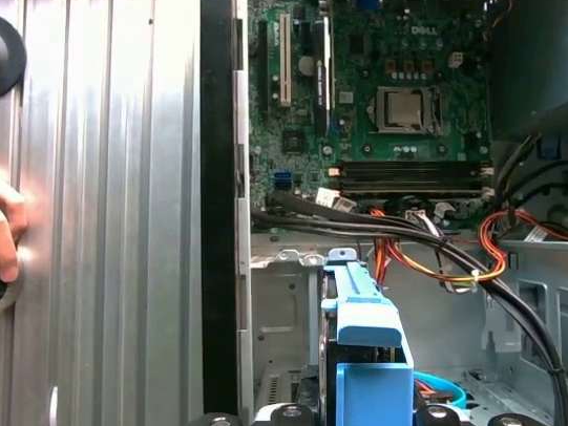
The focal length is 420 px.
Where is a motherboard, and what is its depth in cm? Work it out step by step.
Location: (369, 108)
Opposite edges: (365, 202), (371, 7)
Apparent span = √((371 − 365)² + (202 − 7)²) = 195 px
Physical span ≈ 19.7 cm
Depth = focal length × physical span / apparent span = 420 × 19.7 / 195 = 42.4 cm
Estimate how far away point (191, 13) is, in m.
0.415
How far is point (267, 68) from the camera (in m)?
0.392
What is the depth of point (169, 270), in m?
0.397
